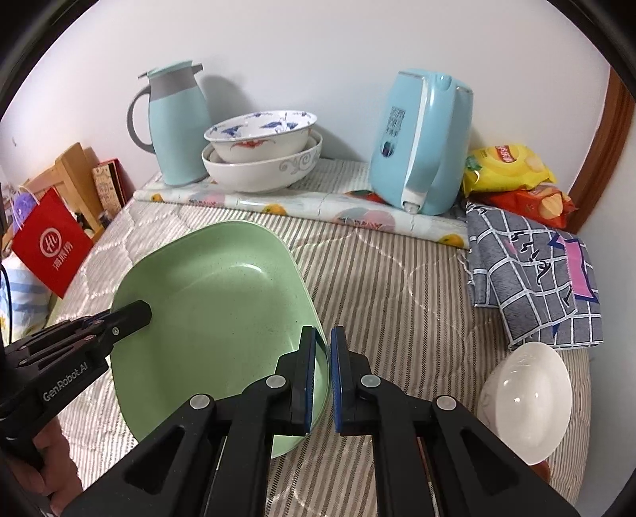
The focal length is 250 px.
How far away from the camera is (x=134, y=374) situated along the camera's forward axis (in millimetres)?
114

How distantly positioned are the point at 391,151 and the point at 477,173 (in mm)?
151

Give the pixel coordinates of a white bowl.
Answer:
[525,402]

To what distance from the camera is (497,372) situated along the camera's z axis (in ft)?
0.522

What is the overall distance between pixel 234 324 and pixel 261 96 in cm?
42.5

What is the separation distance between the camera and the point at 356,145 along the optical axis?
419mm

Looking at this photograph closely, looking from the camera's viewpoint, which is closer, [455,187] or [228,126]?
[455,187]

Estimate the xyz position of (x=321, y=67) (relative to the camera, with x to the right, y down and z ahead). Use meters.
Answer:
(-0.003, -0.345, 0.309)

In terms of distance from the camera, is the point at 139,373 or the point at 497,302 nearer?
the point at 139,373

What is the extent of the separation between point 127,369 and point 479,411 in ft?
0.903

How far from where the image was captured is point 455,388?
7.83 inches

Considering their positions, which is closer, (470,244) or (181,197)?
(470,244)

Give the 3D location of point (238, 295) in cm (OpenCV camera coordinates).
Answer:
(-5.7, 1.6, 15.9)

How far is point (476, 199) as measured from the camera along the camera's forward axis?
339mm

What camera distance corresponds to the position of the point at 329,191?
0.373 m

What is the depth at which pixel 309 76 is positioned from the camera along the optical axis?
32.7 centimetres

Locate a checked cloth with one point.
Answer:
(533,278)

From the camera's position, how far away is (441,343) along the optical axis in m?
0.229

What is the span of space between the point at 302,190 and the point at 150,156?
50.4 centimetres
